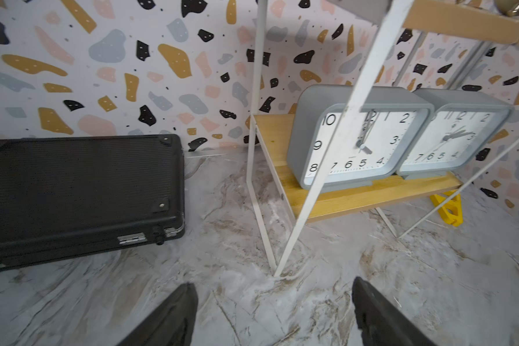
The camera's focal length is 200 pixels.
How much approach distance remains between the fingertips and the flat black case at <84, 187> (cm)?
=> 20.0 cm
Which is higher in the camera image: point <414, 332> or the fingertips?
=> The fingertips
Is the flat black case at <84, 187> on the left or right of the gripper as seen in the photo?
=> Left
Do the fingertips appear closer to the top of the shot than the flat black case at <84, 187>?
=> No
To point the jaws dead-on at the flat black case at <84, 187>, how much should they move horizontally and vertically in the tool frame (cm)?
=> 29.1 cm left, 5.4 cm down
